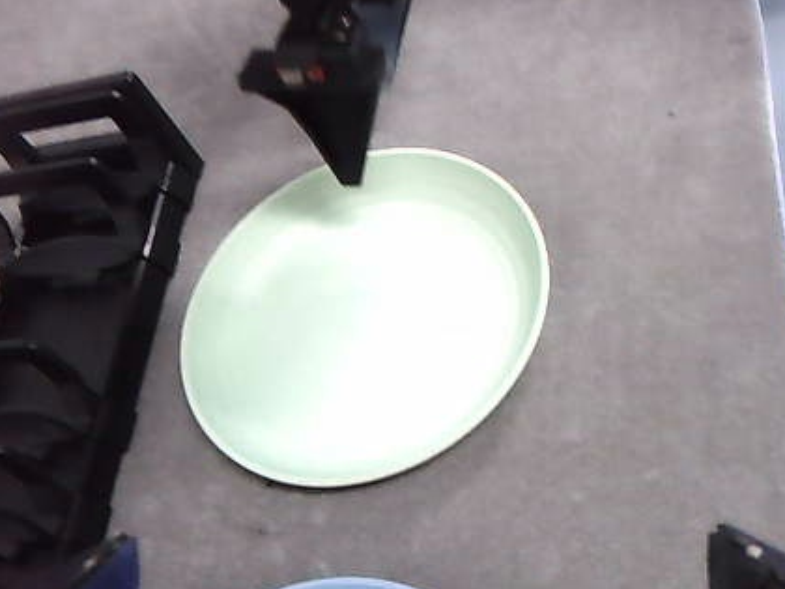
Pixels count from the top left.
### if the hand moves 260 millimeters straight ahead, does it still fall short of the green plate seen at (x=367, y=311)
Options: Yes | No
Yes

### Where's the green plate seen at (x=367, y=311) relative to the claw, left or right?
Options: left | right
left

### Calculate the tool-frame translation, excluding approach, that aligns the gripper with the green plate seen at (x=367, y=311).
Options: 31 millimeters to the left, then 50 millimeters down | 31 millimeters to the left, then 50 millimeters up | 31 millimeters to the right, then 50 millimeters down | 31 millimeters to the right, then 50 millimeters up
31 millimeters to the left, then 50 millimeters down

